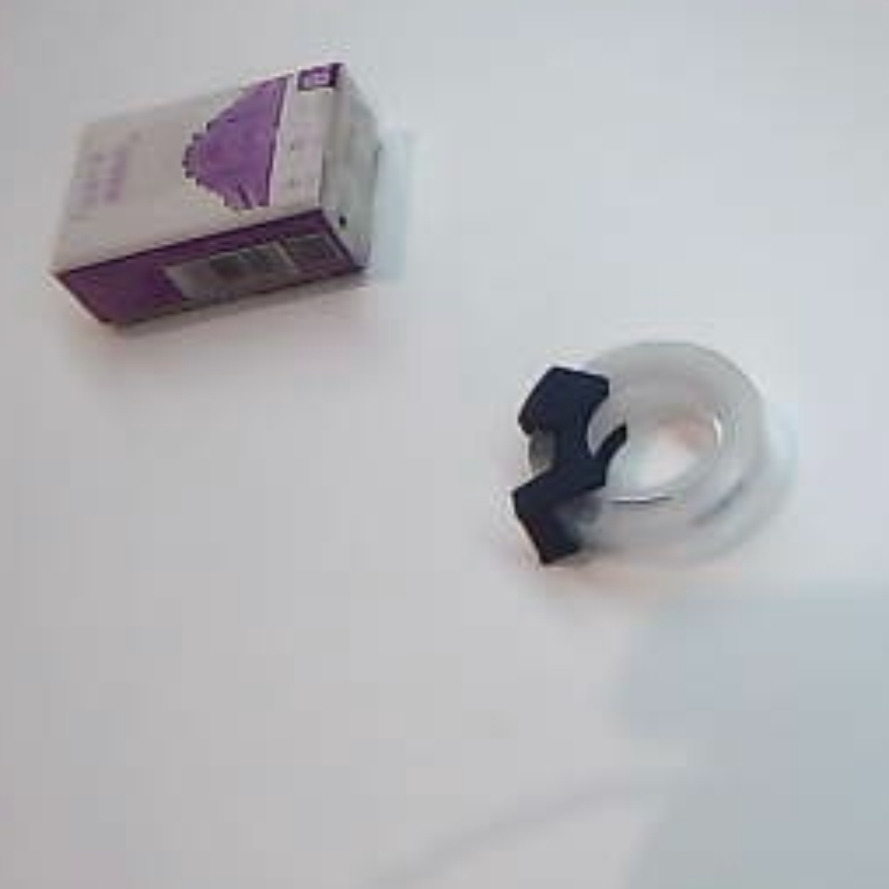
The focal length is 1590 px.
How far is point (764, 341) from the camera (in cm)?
34.7
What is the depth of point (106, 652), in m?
0.356
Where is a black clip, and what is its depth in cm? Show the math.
Location: (561, 407)
Edges: (560, 559), (577, 371)
Span in the image = √((577 - 560)² + (559 - 371)²) = 189 px
Actual span ≈ 4.0 cm
Distance from the camera = focal length · actual span / span in the image = 1590 · 4.0 / 189 = 33.7 cm
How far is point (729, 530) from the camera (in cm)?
32.0
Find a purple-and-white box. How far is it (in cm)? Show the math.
Location: (218, 197)
Edges: (61, 237), (376, 158)
Span in the image = √((376 - 61)² + (237 - 158)²) = 325 px
Actual span ≈ 8.2 cm
Distance from the camera = focal length · actual span / span in the image = 1590 · 8.2 / 325 = 40.1 cm
